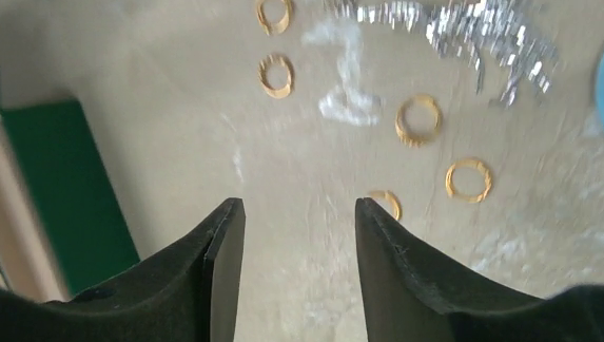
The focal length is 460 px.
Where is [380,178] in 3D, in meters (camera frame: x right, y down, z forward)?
(0.041, 0.004, 0.242)

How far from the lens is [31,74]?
348mm

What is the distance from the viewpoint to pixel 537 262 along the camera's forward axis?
21.7 centimetres

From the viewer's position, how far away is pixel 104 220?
327 mm

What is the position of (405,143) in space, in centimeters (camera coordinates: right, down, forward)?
(5.2, -1.4, 23.1)

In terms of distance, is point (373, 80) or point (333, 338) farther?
point (333, 338)

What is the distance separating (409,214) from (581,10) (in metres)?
0.120

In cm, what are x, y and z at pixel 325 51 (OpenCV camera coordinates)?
(1.2, -6.2, 23.7)

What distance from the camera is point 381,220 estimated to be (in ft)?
0.392

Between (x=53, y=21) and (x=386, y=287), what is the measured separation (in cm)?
33.0

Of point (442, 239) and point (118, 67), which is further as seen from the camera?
point (118, 67)

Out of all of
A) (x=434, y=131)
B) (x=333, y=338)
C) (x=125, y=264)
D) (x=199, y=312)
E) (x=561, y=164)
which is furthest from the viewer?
(x=125, y=264)

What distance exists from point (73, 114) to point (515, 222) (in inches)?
11.54

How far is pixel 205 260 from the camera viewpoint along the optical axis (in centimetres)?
9.3

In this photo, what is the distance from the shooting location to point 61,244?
297 mm

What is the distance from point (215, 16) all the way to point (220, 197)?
0.111 m

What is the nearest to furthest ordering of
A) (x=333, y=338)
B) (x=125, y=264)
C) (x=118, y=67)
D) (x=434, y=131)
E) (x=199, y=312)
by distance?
(x=199, y=312) → (x=434, y=131) → (x=333, y=338) → (x=118, y=67) → (x=125, y=264)

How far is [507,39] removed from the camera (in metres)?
0.198

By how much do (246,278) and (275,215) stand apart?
53 millimetres

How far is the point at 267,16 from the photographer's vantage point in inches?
9.73

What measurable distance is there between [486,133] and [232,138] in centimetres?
14.4

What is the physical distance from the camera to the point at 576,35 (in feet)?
0.611

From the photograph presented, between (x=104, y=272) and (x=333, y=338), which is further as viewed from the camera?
(x=104, y=272)
